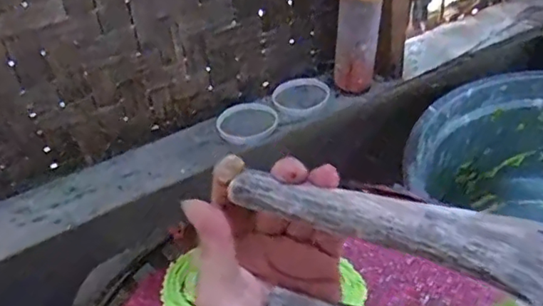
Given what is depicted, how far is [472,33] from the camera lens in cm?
99.7

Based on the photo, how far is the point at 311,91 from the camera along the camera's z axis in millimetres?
899

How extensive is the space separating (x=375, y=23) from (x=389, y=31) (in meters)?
0.037

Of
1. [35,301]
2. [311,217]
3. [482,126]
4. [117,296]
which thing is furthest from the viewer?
[482,126]

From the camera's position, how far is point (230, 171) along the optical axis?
28.6cm

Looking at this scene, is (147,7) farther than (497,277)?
Yes

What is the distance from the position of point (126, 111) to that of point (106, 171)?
0.282ft

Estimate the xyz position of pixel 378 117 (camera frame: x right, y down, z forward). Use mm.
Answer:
(168, -56, 868)

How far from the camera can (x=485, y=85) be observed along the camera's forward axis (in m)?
0.740

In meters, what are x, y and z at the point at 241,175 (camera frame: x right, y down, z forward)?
(-0.015, 0.012, 0.287)

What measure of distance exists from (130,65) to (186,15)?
0.318 ft

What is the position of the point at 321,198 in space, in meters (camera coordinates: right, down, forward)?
(0.025, 0.023, 0.278)

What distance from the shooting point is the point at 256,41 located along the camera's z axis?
82.8 centimetres

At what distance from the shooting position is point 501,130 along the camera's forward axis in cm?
77.9

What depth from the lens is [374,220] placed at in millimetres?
269

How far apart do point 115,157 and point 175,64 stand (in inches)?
6.09

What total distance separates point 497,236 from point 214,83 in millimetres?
623

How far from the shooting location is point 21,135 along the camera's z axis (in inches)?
28.60

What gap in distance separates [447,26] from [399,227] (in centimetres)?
85.6

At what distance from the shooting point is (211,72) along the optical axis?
2.695 ft

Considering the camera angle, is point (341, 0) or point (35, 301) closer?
point (35, 301)

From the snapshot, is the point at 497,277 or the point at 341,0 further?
the point at 341,0

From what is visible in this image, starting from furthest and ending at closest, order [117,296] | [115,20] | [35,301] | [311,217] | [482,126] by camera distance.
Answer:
[482,126] → [115,20] → [35,301] → [117,296] → [311,217]
